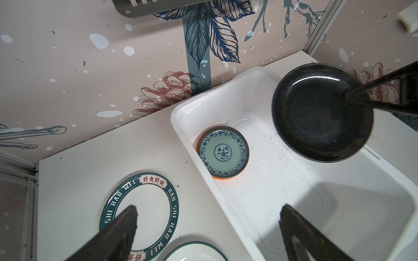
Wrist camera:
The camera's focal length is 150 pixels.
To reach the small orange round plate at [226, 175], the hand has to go right.
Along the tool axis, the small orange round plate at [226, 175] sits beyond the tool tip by 23.8 cm.
